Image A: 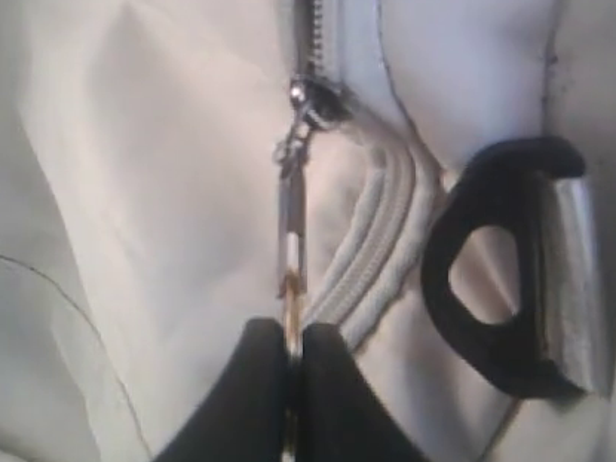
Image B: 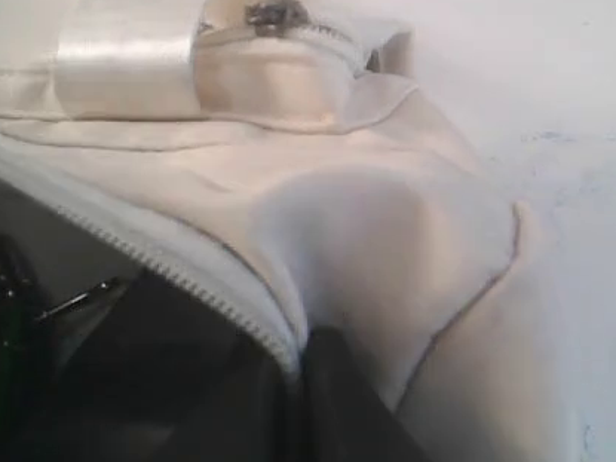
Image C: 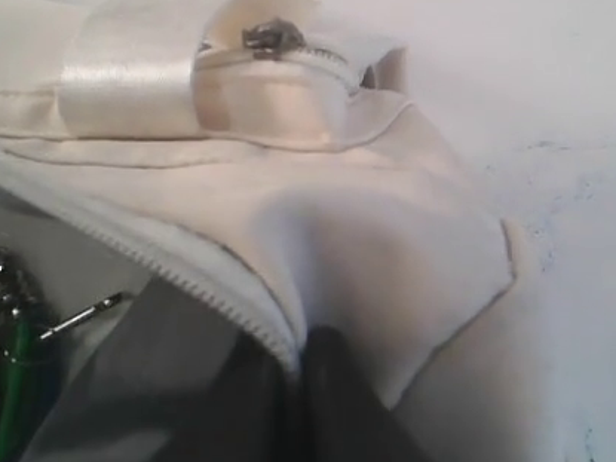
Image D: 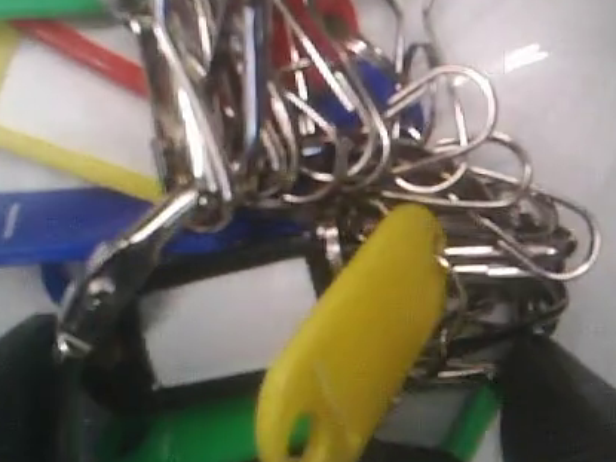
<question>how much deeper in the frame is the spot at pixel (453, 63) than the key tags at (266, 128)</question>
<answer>roughly 23 mm</answer>
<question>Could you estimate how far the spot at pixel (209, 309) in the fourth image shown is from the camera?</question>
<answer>roughly 103 mm</answer>
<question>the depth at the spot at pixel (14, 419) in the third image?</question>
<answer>roughly 236 mm</answer>
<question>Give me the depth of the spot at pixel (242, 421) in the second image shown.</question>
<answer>roughly 87 mm</answer>
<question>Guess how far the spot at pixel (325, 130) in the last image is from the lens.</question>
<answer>roughly 106 mm</answer>
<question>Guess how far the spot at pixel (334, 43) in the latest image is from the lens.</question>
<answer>roughly 111 mm</answer>
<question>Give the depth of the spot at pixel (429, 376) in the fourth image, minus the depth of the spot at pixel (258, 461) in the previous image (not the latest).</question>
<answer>37 mm</answer>
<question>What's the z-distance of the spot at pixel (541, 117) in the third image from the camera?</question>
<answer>roughly 303 mm</answer>
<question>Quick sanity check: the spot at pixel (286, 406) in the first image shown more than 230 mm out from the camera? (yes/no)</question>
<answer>no</answer>
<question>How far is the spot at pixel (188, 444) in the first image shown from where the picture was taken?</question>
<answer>roughly 83 mm</answer>
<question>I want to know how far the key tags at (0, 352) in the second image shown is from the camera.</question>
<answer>roughly 236 mm</answer>
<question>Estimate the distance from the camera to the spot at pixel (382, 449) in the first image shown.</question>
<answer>roughly 84 mm</answer>
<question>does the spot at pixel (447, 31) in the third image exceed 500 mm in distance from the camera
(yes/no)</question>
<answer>no</answer>
